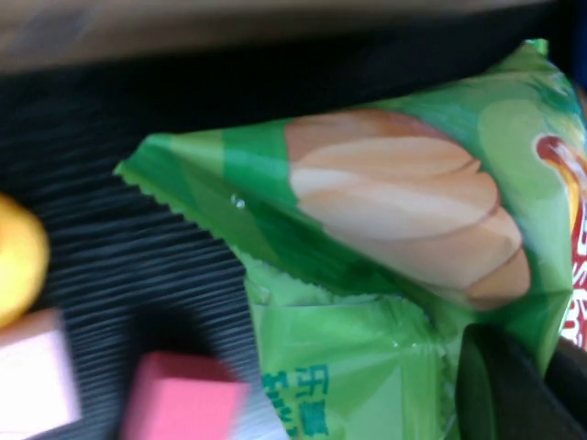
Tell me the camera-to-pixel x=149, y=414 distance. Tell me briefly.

It's 22 centimetres away.

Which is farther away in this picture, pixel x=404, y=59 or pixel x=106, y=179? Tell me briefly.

The more distant is pixel x=404, y=59.

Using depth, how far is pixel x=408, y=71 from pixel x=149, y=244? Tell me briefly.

Approximately 16 centimetres.

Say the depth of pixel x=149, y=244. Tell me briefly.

About 25 centimetres.

